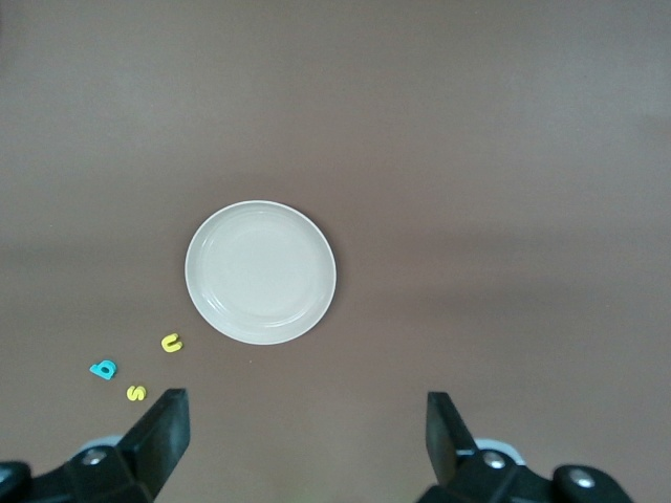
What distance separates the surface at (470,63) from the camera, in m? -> The camera is 0.498 m from the surface at (470,63).
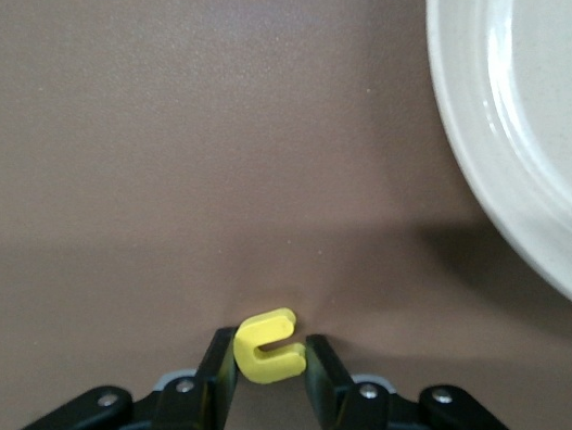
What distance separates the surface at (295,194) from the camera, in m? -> The camera is 0.149 m from the surface at (295,194).
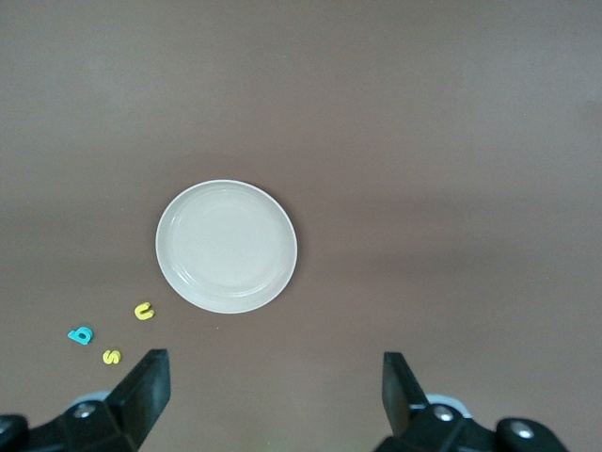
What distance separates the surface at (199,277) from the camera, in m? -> The camera is 0.542 m from the surface at (199,277).
